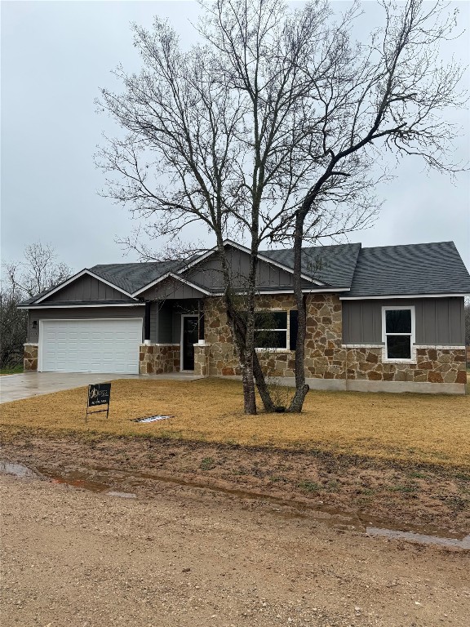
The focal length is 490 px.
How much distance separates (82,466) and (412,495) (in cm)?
430

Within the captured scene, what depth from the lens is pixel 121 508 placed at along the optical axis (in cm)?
503

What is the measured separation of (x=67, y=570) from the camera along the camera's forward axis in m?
3.57

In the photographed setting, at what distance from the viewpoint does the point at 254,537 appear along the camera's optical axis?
4281mm

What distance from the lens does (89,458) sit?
7.14 m

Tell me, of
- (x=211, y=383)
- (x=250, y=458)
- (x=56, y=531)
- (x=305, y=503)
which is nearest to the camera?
(x=56, y=531)

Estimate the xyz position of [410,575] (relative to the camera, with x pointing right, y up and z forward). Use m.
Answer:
(1.28, -1.92, 3.57)

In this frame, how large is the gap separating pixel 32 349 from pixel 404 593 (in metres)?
20.1

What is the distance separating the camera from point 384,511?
498 centimetres

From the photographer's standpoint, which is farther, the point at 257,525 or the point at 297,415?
the point at 297,415

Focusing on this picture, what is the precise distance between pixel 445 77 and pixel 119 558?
10020 millimetres

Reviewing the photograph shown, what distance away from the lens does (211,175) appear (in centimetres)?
1138

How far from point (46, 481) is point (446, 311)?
13197 millimetres

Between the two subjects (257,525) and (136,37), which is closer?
(257,525)

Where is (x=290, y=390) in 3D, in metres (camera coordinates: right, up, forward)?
(1.72, -2.41, 15.26)

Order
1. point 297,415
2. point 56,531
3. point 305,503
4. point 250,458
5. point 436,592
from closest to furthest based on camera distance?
point 436,592
point 56,531
point 305,503
point 250,458
point 297,415

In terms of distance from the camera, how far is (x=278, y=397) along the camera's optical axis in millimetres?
11914

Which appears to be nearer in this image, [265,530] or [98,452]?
[265,530]

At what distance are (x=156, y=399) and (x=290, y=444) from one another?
597 centimetres

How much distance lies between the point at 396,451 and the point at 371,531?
2.84m

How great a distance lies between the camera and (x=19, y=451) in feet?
24.8

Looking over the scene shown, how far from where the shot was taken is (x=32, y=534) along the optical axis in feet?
14.1

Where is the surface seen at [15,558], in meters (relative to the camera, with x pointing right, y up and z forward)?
(-1.70, -1.90, 3.78)
